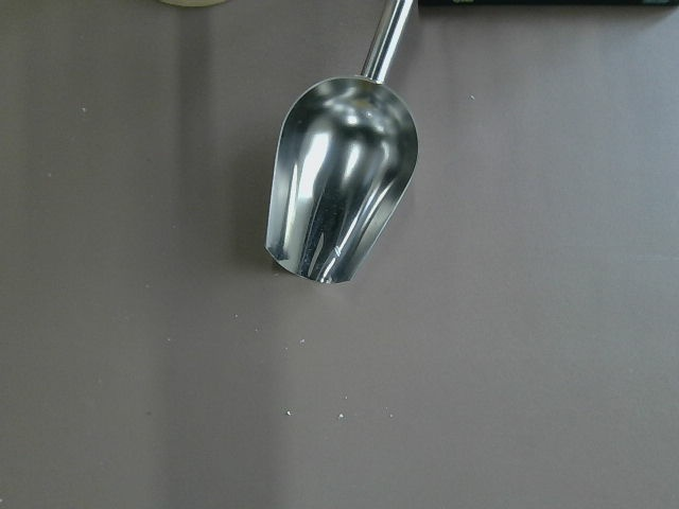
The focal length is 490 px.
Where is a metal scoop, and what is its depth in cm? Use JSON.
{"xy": [347, 143], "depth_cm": 34.3}
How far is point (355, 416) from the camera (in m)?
0.371
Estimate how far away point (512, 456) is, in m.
0.368
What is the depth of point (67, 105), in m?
0.382
